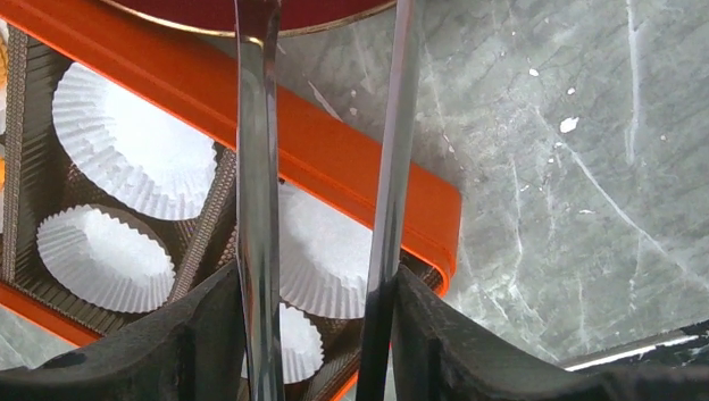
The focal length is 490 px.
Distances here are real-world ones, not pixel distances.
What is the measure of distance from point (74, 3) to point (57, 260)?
17.5 cm

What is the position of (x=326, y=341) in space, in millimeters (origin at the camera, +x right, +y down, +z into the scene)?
(-17, 86, 298)

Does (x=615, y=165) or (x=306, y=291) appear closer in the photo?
(x=615, y=165)

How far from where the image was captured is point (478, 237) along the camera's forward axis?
25.9 cm

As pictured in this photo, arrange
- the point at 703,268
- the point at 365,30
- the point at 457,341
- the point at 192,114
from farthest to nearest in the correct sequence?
the point at 703,268 > the point at 365,30 > the point at 192,114 > the point at 457,341

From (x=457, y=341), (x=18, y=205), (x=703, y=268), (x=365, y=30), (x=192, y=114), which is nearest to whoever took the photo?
(x=457, y=341)

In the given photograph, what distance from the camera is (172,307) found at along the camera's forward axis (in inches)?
4.04

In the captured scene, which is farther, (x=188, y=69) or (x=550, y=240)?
(x=550, y=240)

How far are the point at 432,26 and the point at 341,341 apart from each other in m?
0.185

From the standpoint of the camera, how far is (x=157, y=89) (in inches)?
7.58

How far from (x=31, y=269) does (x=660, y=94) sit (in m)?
0.357

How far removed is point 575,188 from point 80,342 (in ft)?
0.987

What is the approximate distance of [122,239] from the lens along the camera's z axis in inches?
11.81

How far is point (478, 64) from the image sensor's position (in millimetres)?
212

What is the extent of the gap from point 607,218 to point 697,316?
0.253ft

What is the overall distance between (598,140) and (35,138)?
0.270 m

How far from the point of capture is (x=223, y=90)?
0.211 metres

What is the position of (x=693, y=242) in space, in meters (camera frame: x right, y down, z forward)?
(0.159, 0.020, 0.232)

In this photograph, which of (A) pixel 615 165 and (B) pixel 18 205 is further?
(B) pixel 18 205

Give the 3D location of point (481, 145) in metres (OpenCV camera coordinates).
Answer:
(0.059, -0.025, 0.231)

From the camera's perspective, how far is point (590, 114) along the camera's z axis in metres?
0.212

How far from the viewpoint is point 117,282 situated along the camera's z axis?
321 millimetres

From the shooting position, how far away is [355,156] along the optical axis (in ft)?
0.730
